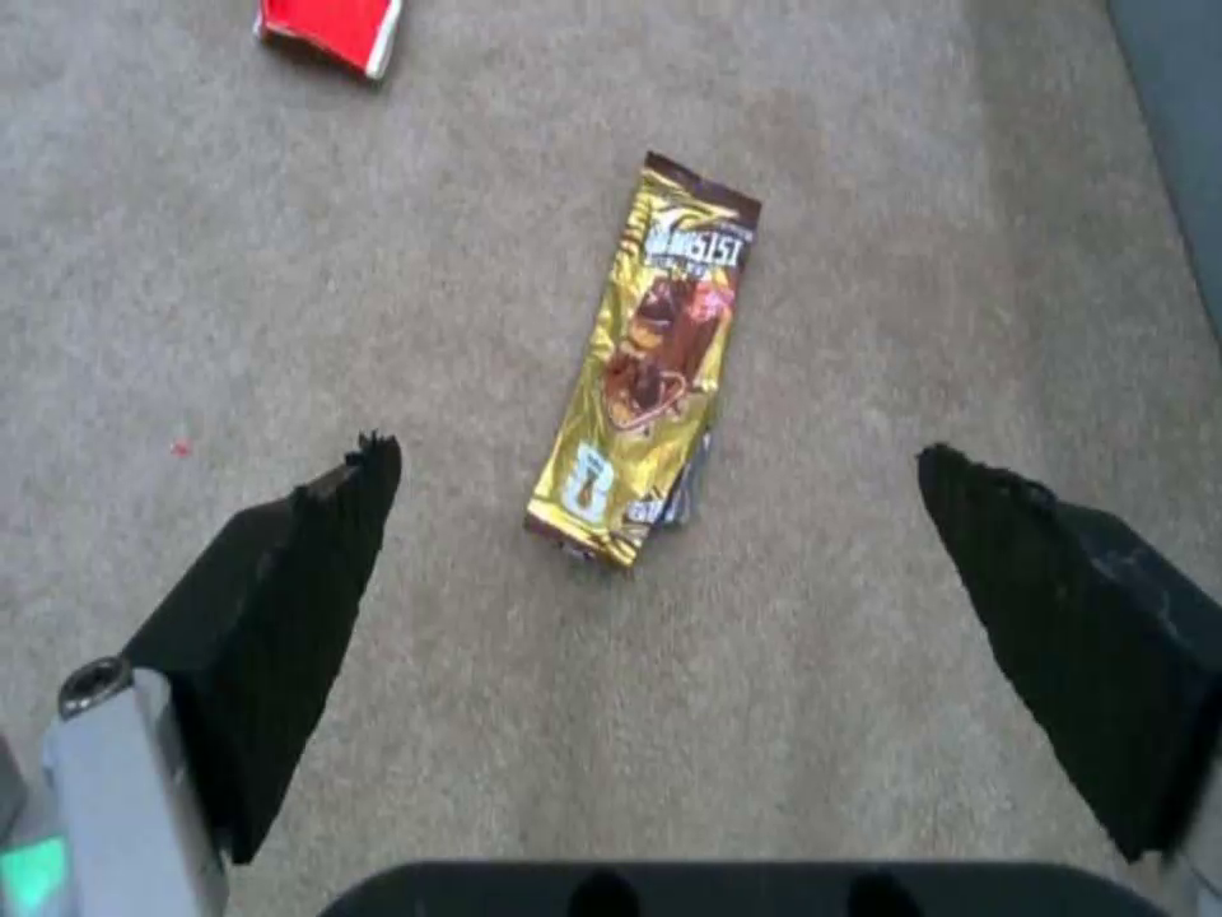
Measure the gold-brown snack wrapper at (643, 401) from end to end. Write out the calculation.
Actual size ≈ 20.4 cm
Edges: (592, 555), (717, 183)
Size in pixels = √((717 − 592)² + (555 − 183)²) = 392 px
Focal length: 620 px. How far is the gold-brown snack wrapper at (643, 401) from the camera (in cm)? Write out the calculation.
Distance from the camera = focal length × actual size / size in pixels = 620 × 20.4 / 392 = 32.3 cm
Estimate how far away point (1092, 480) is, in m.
0.34
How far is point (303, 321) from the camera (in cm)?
34.2
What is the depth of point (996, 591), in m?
0.10
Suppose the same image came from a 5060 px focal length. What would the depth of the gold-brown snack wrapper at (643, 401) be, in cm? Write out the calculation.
Distance from the camera = focal length × actual size / size in pixels = 5060 × 20.4 / 392 = 263.3 cm
